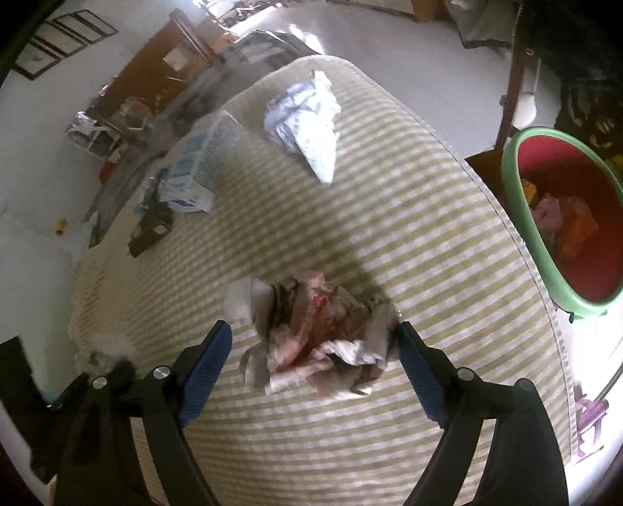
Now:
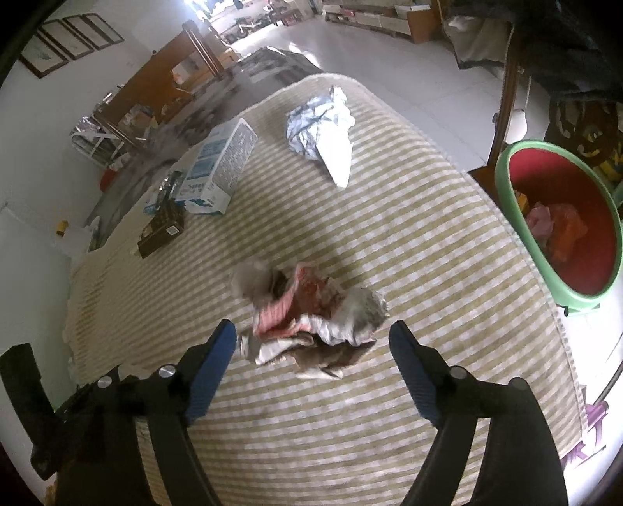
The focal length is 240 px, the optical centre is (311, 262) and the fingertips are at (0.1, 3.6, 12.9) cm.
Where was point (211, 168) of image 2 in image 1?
[192, 166]
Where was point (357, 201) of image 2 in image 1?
[342, 199]
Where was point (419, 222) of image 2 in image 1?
[411, 225]
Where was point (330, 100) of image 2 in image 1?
[312, 86]
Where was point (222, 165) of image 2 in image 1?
[204, 162]
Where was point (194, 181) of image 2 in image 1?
[177, 179]
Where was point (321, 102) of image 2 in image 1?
[301, 89]
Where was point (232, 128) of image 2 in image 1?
[213, 121]
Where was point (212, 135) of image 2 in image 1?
[194, 129]
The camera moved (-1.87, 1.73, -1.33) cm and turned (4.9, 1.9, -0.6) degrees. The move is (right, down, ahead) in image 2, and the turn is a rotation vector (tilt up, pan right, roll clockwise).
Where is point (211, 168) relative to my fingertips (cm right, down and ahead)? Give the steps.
Same point in image 1: (192, 166)
Lens distortion: too large to triangulate
Estimated depth ~ 20.9 cm
Right of the camera ~ -9.9 cm
Down from the camera ~ -9.2 cm
From the fingertips = (right, down, depth) - fingertips = (-9.9, -9.2, 20.9) - (0.1, 3.6, 12.9) = (-10.0, -12.8, 8.0) cm
Is that point where the fingertips would close? no
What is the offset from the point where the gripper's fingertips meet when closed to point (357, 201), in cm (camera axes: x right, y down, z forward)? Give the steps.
Same point in image 1: (342, 199)
Lens distortion: small
Without the rotation = (342, 199) rotated by (-4.9, -1.9, 0.6) degrees = (334, 221)
Parallax in x = 334 - 357 = -23 px
Pixels from centre = 334 - 311 = 23 px
Depth = (focal length * move right - pixels from centre * move ahead) / parallax = (240 * (-1.87) - 23 * (-1.33)) / (-23) = (-448.8 - (-30.59)) / (-23) = -418.21 / (-23) = 18.2 cm
Right of the camera ~ 3.6 cm
Down from the camera ~ -4.8 cm
From the fingertips = (right, down, depth) - fingertips = (3.6, -4.8, 18.2) - (0.1, 3.6, 12.9) = (3.5, -8.4, 5.3) cm
Is that point where the fingertips would close? no
